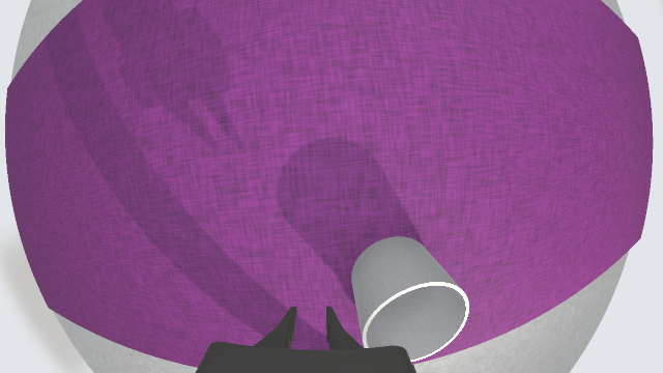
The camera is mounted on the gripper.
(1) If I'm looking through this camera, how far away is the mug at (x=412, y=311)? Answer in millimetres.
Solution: Roughly 228 millimetres
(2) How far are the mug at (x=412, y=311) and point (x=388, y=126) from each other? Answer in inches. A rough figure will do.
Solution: Roughly 8 inches
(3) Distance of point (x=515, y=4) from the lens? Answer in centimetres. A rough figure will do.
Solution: Roughly 19 centimetres
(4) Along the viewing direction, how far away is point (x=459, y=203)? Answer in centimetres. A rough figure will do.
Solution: Roughly 23 centimetres
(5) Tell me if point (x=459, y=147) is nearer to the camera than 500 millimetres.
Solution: Yes
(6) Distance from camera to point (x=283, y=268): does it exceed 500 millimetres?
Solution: No
